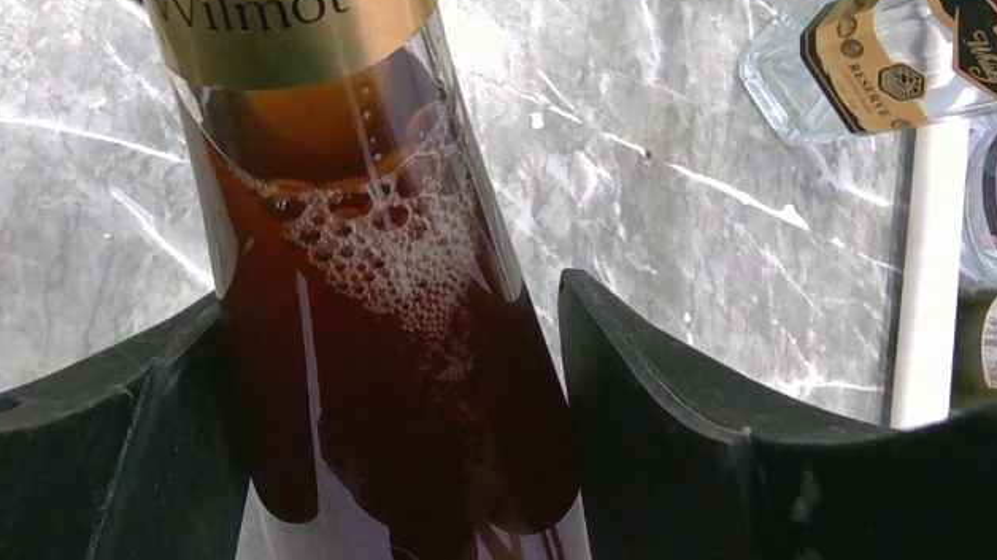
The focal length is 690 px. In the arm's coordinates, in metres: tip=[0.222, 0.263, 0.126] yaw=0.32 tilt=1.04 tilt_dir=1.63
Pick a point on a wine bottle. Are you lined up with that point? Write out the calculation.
Wine bottle: pixel (410, 430)
Going straight down, the gripper lands at: (417, 287)
Offset right in the image ≈ -0.017 m
Offset up in the image ≈ -0.021 m
Image right, in the arm's axes = (cos(yaw), sin(yaw)) = (cos(0.32), sin(0.32)) = (0.949, 0.315)
Image up, in the arm's axes = (-sin(yaw), cos(yaw)) = (-0.315, 0.949)
Move = offset right · image right + offset up · image up = -0.017 · (0.949, 0.315) + (-0.021) · (-0.315, 0.949) = (-0.010, -0.025) m
New position = tip + move = (0.222, 0.263) + (-0.010, -0.025) = (0.212, 0.238) m
Distance to move = √((-0.010)² + (-0.025)²) = 0.027 m
Lined up (within 0.02 m)? 0.027 ≥ 0.02, so no
